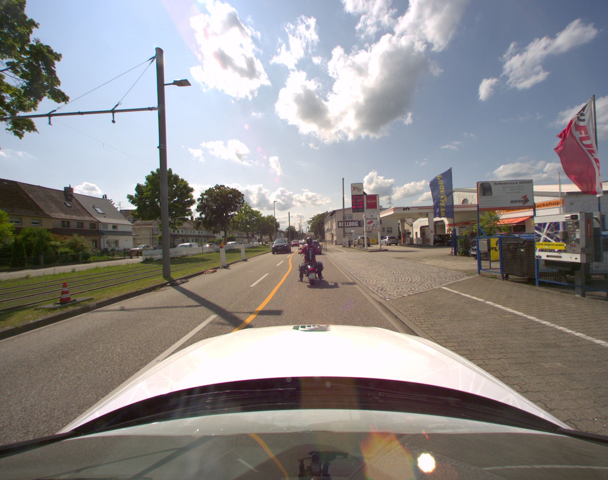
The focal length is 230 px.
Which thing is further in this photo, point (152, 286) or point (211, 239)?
point (211, 239)

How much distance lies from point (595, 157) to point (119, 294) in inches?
646

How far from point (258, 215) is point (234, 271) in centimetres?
4941

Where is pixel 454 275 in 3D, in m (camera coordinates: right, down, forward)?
(5.11, 1.27, 7.94)

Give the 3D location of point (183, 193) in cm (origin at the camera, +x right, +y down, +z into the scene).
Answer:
(-1355, -480, 2472)

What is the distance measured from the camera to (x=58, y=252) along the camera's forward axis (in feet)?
77.6

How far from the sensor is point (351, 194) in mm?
25150

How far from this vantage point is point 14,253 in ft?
60.0

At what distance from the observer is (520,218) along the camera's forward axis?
23.7 m

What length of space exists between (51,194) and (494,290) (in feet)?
165

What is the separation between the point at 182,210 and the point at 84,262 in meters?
10.8

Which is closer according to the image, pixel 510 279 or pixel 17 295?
pixel 510 279

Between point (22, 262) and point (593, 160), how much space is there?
35.0 meters

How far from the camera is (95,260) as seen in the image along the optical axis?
82.4 feet

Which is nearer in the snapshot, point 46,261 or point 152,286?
point 152,286

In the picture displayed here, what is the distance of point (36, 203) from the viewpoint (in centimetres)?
2955

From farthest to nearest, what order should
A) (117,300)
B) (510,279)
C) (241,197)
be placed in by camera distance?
(241,197), (510,279), (117,300)

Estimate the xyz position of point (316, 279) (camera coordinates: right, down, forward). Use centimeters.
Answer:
(28, 134, 744)

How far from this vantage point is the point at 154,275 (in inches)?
450

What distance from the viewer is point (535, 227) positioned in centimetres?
551

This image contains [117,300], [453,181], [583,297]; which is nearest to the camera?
[583,297]

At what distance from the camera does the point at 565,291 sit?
5.53 m

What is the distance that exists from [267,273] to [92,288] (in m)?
6.61
